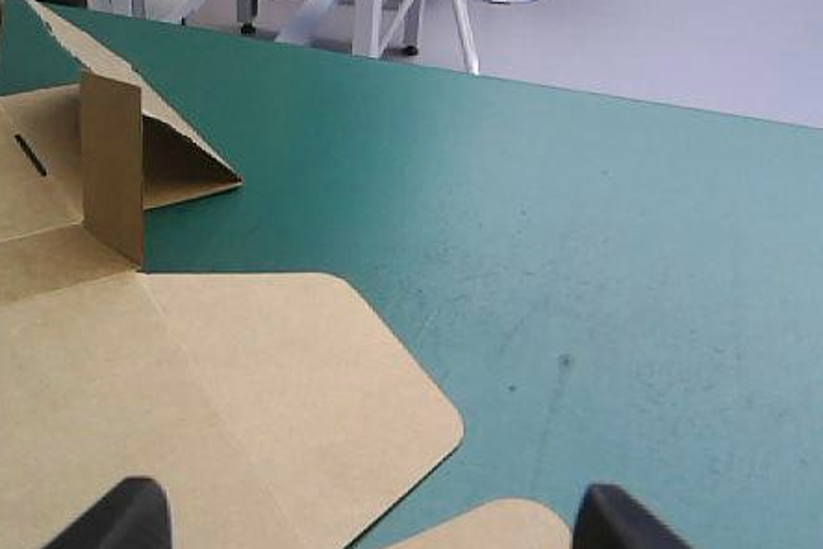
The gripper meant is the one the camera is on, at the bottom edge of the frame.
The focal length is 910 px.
Can you tell me the distance from the gripper's fingers to the box located at (49,403)? Measure in centimeters. Roughly is fine.
About 31 cm

